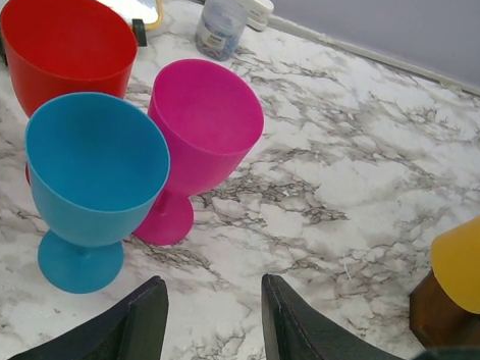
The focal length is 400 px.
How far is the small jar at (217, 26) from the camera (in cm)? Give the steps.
Physical size ≈ 5.4 cm
Endpoints: (200, 19), (239, 36)
Size in pixels = √((239 − 200)² + (36 − 19)²) = 43 px
Depth = focal length × physical size / size in pixels = 400 × 5.4 / 43 = 50.2 cm
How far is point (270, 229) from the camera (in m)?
0.459
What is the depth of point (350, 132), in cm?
58.6
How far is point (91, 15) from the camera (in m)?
0.283
